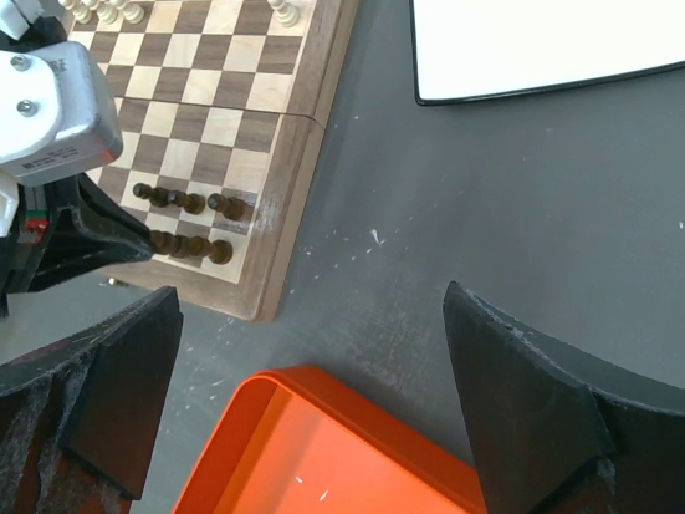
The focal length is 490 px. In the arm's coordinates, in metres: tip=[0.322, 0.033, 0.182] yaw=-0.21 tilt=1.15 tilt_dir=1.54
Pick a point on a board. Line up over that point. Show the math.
Board: at (224, 91)
Going straight down, the gripper lands at: (417, 326)
Gap right in the picture ~ -0.131 m
Gap up in the picture ~ 0.173 m
Picture right, in the arm's axes = (cos(yaw), sin(yaw)) = (cos(-0.21), sin(-0.21)) = (0.978, -0.208)
Picture up, in the arm's axes = (-sin(yaw), cos(yaw)) = (0.208, 0.978)
Move = gap right * picture right + gap up * picture up = -0.131 * (0.978, -0.208) + 0.173 * (0.208, 0.978) = (-0.092, 0.196) m
Target = tip + move = (0.322, 0.033) + (-0.092, 0.196) = (0.230, 0.229) m
Length of the move = sqrt((-0.092)**2 + 0.196**2) = 0.217 m
Lined up already (within 0.02 m)? 0.217 >= 0.02, so no
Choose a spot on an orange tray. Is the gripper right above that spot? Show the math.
Orange tray: at (302, 452)
Going straight down, the gripper lands at: (417, 326)
Gap right in the picture ~ -0.077 m
Gap up in the picture ~ -0.078 m
Picture right, in the arm's axes = (cos(yaw), sin(yaw)) = (cos(-0.21), sin(-0.21)) = (0.978, -0.208)
Picture up, in the arm's axes = (-sin(yaw), cos(yaw)) = (0.208, 0.978)
Move = gap right * picture right + gap up * picture up = -0.077 * (0.978, -0.208) + (-0.078) * (0.208, 0.978) = (-0.092, -0.060) m
Target = tip + move = (0.322, 0.033) + (-0.092, -0.060) = (0.230, -0.027) m
Length of the move = sqrt((-0.092)**2 + (-0.060)**2) = 0.110 m
Lined up (within 0.02 m)? 0.110 >= 0.02, so no
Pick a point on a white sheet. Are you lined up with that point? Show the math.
White sheet: at (522, 9)
Going straight down, the gripper lands at: (417, 326)
Gap right in the picture ~ 0.079 m
Gap up in the picture ~ 0.191 m
Picture right, in the arm's axes = (cos(yaw), sin(yaw)) = (cos(-0.21), sin(-0.21)) = (0.978, -0.208)
Picture up, in the arm's axes = (-sin(yaw), cos(yaw)) = (0.208, 0.978)
Move = gap right * picture right + gap up * picture up = 0.079 * (0.978, -0.208) + 0.191 * (0.208, 0.978) = (0.117, 0.170) m
Target = tip + move = (0.322, 0.033) + (0.117, 0.170) = (0.439, 0.203) m
Length of the move = sqrt(0.117**2 + 0.170**2) = 0.206 m
Lined up (within 0.02 m)? 0.206 >= 0.02, so no
